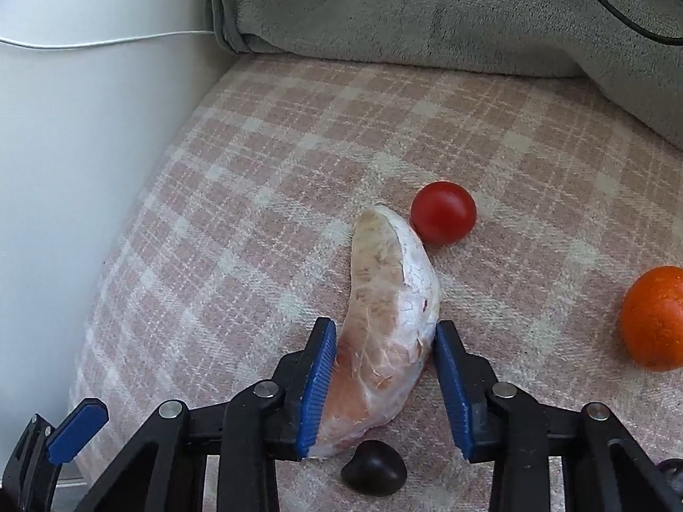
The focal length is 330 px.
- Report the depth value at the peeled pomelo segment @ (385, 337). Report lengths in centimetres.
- 10.6 cm
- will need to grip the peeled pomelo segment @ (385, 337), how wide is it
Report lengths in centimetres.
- 3.4 cm
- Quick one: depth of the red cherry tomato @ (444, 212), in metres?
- 0.119 m
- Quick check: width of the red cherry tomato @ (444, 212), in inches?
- 1.0 in
